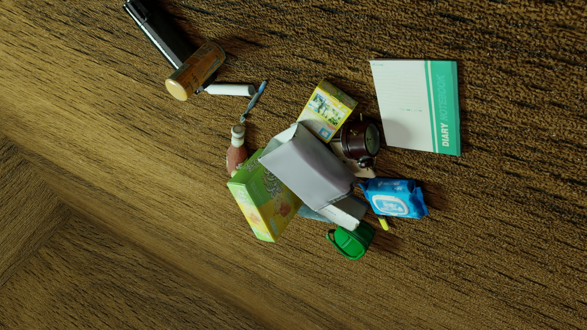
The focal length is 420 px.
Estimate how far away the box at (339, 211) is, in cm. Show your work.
Edge pixels: (320, 209), (355, 229)
Real size across the view ≈ 10.8 cm
Apparent size = √((355 - 320)² + (229 - 209)²) = 40 px
Depth = focal length × real size / apparent size = 420 × 10.8 / 40 = 113.4 cm
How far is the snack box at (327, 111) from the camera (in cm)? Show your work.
Edge pixels: (341, 90), (311, 131)
Real size across the view ≈ 10.8 cm
Apparent size = √((341 - 311)² + (131 - 90)²) = 51 px
Depth = focal length × real size / apparent size = 420 × 10.8 / 51 = 88.9 cm
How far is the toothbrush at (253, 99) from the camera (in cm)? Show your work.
Edge pixels: (266, 80), (240, 122)
Real size across the view ≈ 11.9 cm
Apparent size = √((266 - 240)² + (122 - 80)²) = 49 px
Depth = focal length × real size / apparent size = 420 × 11.9 / 49 = 102.0 cm
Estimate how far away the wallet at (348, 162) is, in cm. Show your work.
Edge pixels: (329, 142), (372, 178)
Real size across the view ≈ 12.9 cm
Apparent size = √((372 - 329)² + (178 - 142)²) = 56 px
Depth = focal length × real size / apparent size = 420 × 12.9 / 56 = 96.8 cm
